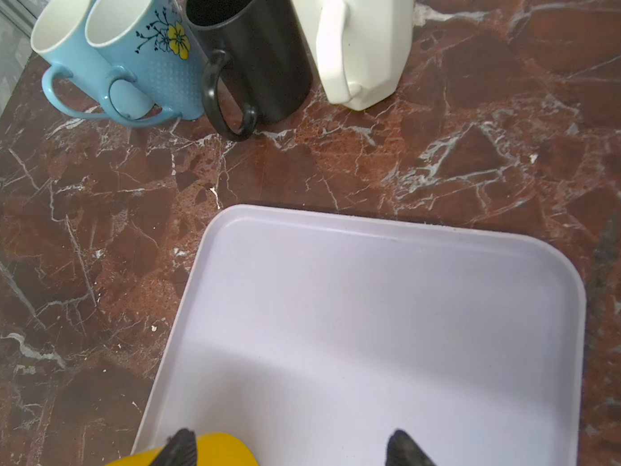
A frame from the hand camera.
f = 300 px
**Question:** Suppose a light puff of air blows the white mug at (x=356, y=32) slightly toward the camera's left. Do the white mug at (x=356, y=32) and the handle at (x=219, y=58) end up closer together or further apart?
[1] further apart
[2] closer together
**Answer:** 2

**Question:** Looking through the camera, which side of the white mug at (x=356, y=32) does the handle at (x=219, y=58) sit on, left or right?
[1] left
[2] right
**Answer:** 1

